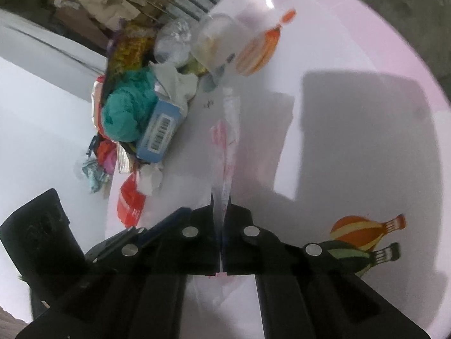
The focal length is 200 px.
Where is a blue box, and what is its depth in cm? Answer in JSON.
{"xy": [161, 129], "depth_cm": 20.6}
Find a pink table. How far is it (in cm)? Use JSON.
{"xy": [361, 114], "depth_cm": 9.0}
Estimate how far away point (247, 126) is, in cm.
15.8
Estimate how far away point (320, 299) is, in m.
0.044
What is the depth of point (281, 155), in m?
0.124
